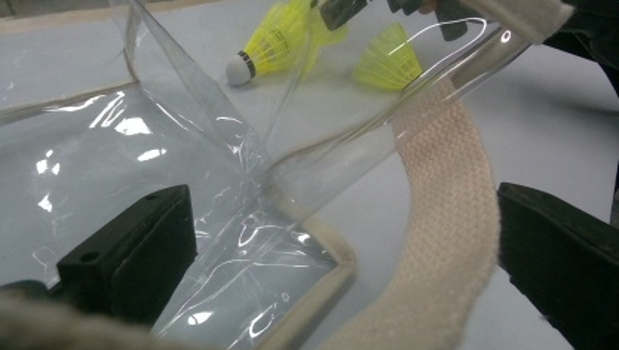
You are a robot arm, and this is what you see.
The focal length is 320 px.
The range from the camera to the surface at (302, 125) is 26.1 centimeters.
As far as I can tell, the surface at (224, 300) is 14.7 centimeters from the camera.
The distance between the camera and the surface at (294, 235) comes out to 17.7 centimeters.
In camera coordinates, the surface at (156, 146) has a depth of 22.0 centimeters.
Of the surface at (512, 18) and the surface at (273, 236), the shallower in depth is the surface at (512, 18).
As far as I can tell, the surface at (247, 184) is 20.4 centimeters from the camera.
